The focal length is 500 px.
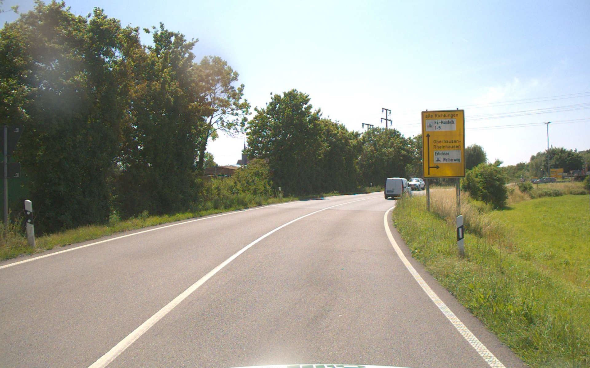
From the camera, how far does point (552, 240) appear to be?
21362 mm

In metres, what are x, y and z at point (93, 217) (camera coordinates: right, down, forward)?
(-6.66, 1.12, 15.98)

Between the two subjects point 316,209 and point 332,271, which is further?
point 316,209

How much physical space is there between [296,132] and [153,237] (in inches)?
1232

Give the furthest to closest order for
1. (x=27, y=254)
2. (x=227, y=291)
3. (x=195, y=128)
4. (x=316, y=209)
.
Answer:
(x=316, y=209)
(x=195, y=128)
(x=27, y=254)
(x=227, y=291)

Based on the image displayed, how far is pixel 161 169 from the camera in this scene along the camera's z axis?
2224 cm

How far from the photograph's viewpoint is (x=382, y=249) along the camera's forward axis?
1149 centimetres

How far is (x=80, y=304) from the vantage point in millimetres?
6095

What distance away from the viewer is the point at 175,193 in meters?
22.3

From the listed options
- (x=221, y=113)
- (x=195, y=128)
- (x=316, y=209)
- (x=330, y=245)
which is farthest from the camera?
(x=221, y=113)

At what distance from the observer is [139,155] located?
20.5 meters

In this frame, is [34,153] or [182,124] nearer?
[34,153]

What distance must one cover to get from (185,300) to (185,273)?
2.02 m

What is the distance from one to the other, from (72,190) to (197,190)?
11.3m

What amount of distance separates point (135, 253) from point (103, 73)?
336 inches

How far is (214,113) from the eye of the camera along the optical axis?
24399mm

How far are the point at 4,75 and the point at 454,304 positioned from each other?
12754 mm

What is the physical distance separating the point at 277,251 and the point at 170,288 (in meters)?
4.03

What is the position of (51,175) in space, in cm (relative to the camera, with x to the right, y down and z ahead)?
(-742, -17, 1483)

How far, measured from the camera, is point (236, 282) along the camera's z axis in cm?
761

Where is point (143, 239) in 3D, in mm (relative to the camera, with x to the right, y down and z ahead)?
(-3857, 1391, 12243)

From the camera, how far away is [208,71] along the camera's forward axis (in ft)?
92.9

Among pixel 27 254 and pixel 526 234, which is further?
pixel 526 234
